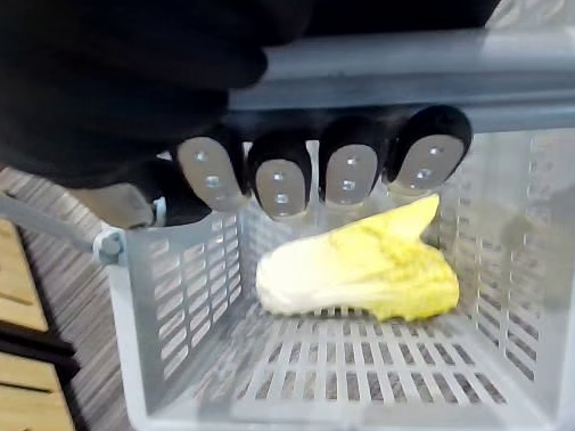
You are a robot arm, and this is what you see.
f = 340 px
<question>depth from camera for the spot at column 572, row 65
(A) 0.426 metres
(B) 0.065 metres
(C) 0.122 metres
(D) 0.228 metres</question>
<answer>(B)</answer>
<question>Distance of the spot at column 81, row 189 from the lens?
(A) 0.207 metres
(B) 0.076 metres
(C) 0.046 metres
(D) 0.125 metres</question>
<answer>(B)</answer>
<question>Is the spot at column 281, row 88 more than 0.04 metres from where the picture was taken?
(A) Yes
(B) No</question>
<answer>(A)</answer>
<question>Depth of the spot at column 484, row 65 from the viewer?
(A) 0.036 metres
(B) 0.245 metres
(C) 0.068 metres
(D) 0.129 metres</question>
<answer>(C)</answer>
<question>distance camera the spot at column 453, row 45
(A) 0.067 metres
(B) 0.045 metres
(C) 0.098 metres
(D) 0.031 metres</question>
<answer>(A)</answer>
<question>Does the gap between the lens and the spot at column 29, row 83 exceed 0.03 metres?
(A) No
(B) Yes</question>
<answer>(B)</answer>
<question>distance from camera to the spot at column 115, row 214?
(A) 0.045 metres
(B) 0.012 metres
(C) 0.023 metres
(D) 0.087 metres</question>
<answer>(D)</answer>
